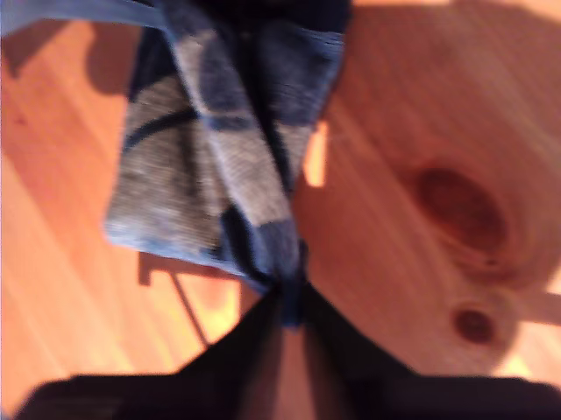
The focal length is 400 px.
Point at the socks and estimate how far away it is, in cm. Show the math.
Pixel: (176, 175)
Endpoints: (125, 124), (304, 154)
Apparent size = √((304 − 125)² + (154 − 124)²) = 181 px
Physical size ≈ 6.5 cm
Depth = focal length × physical size ÷ apparent size = 400 × 6.5 ÷ 181 = 14.4 cm
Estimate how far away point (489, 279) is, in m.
0.14
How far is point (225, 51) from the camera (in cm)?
12.2
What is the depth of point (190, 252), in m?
0.14
